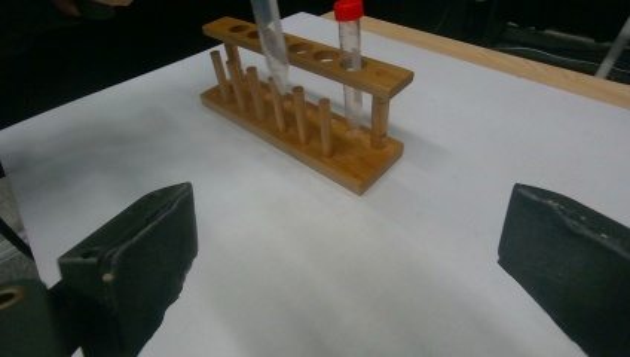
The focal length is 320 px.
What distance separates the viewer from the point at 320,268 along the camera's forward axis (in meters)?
0.230

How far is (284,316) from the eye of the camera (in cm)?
20.8

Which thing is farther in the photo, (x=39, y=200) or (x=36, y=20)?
(x=39, y=200)

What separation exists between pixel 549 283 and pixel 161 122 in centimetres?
39.6

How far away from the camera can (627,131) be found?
0.307 metres

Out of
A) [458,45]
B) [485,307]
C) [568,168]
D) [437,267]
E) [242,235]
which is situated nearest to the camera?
[485,307]

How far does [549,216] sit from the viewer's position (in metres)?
0.071

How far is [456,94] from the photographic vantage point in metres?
0.375

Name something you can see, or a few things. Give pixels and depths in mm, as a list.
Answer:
- tube (272, 51): 226 mm

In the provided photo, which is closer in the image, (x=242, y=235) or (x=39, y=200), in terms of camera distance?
(x=242, y=235)

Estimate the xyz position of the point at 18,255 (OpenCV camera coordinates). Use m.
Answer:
(-0.972, 0.254, 1.055)

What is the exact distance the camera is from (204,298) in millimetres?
220

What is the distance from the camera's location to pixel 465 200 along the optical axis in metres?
0.265

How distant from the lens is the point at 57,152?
352 millimetres

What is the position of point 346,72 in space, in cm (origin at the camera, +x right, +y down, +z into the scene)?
(2.6, -8.4, 25.5)

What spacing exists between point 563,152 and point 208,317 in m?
0.330

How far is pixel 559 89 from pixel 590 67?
5.257ft

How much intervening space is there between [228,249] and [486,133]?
0.269 m
